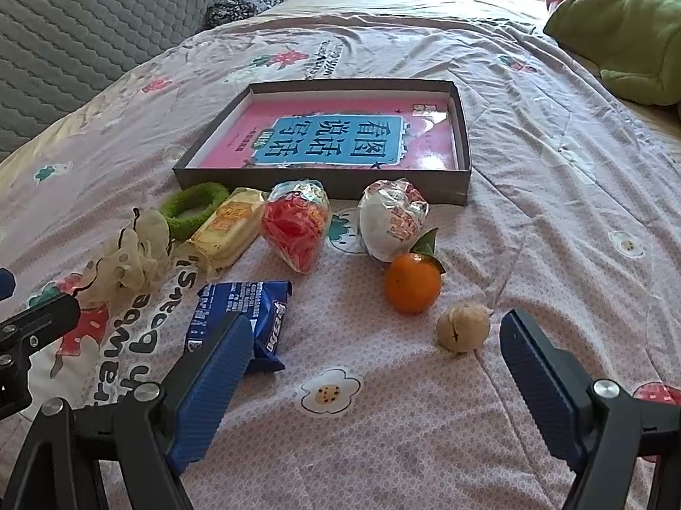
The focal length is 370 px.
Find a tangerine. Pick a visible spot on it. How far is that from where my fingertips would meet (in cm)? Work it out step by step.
Where the fingertips would meet: pixel (382, 316), depth ~ 12.9 cm
Tangerine: pixel (413, 278), depth ~ 22.4 cm
Ahead = object depth - fingertip depth = 22.4 - 12.9 = 9.5 cm
Right of the fingertips ~ 2.0 cm
Down from the fingertips ~ 0.3 cm
Distance = sqrt(ahead**2 + right**2 + down**2) = sqrt(9.5**2 + 2.0**2 + 0.3**2) = 9.7 cm
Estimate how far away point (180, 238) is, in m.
0.285
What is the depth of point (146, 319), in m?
0.220
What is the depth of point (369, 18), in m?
0.868
